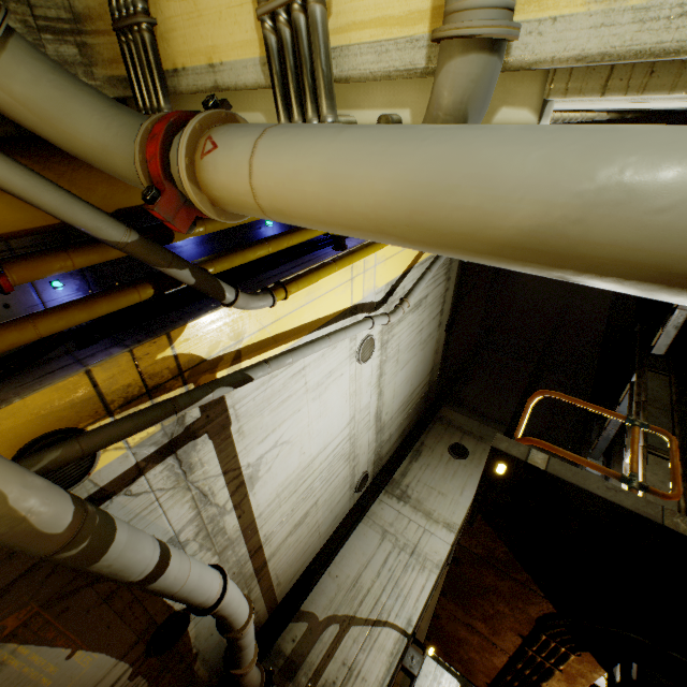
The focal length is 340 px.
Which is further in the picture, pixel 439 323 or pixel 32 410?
pixel 439 323

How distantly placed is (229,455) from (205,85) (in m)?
5.37

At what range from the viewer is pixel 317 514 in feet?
32.8

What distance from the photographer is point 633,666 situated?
3.86 meters

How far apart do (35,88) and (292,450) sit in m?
6.90

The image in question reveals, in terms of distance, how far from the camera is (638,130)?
40.1 inches

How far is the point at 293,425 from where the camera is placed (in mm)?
7438

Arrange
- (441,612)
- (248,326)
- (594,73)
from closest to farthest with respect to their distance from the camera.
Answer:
(594,73), (248,326), (441,612)

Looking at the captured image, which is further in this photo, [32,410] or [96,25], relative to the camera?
[32,410]

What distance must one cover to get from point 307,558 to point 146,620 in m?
5.59

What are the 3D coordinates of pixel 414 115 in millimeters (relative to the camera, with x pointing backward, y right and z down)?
(-1806, 375, -1199)

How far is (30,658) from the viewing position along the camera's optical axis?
429 centimetres

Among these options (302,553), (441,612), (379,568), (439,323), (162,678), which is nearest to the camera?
(441,612)

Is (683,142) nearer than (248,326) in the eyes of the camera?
Yes

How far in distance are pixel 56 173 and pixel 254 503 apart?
6495 mm

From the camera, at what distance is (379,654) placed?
29.8ft

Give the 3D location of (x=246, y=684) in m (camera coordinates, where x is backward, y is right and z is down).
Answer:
(-6.88, -1.95, 6.83)

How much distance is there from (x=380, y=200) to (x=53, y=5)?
11.1 ft

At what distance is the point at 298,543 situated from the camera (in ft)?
31.6

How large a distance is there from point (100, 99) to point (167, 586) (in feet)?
16.2

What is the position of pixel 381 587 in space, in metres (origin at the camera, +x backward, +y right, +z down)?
(-10.34, 1.15, 7.35)

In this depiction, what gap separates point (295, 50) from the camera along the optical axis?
182 centimetres

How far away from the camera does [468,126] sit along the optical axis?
130 cm
